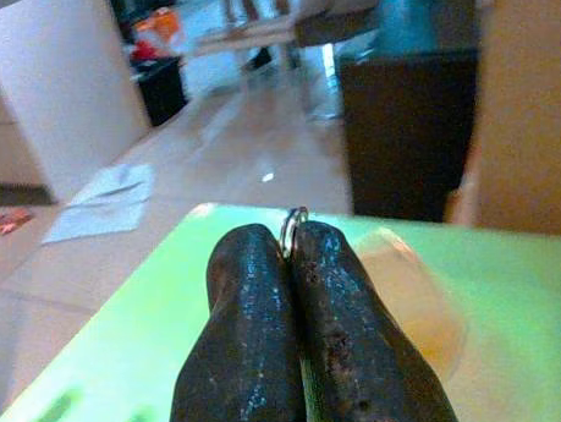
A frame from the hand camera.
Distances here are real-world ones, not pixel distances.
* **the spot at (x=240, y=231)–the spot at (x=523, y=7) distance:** 14.4 inches
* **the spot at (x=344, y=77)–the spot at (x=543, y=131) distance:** 19.3 inches
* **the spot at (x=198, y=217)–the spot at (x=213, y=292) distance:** 18.5 inches
